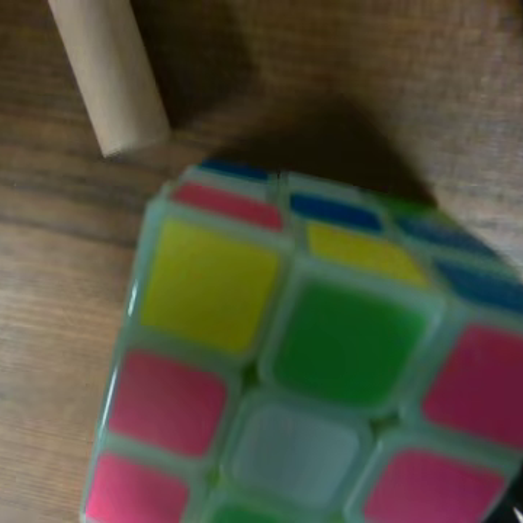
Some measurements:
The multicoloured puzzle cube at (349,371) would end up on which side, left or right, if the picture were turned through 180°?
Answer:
left
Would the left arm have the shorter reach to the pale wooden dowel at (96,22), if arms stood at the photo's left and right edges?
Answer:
yes
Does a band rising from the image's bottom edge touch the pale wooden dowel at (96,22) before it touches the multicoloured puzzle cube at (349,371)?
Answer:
no
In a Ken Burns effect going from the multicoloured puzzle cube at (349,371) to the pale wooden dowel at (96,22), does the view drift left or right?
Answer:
left
